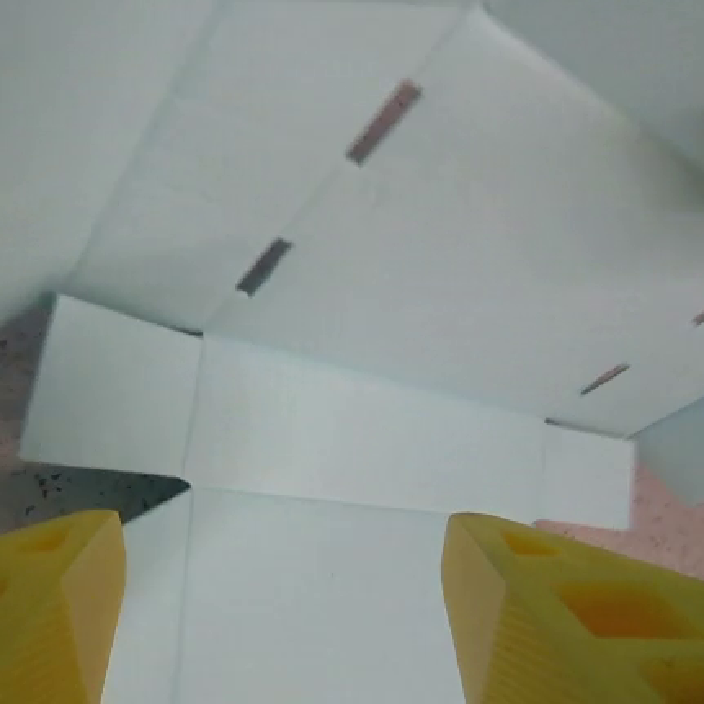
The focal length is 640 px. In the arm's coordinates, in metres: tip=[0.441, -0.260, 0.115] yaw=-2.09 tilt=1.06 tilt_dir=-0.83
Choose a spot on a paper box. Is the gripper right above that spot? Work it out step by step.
Paper box: at (405, 247)
Going straight down, the gripper lands at: (107, 597)
Error right in the picture: about 0.040 m
Error up in the picture: about 0.075 m
Picture right, in the arm's axes = (cos(yaw), sin(yaw)) = (cos(-2.09), sin(-2.09)) = (-0.496, -0.868)
Picture up, in the arm's axes = (-sin(yaw), cos(yaw)) = (0.868, -0.496)
Move = error right * picture right + error up * picture up = 0.040 * (-0.496, -0.868) + 0.075 * (0.868, -0.496) = (0.045, -0.072) m
Target = tip + move = (0.441, -0.260) + (0.045, -0.072) = (0.486, -0.332) m
Length of the move = sqrt(0.045^2 + (-0.072)^2) = 0.085 m
Lined up (within 0.02 m)? 0.085 >= 0.02, so no
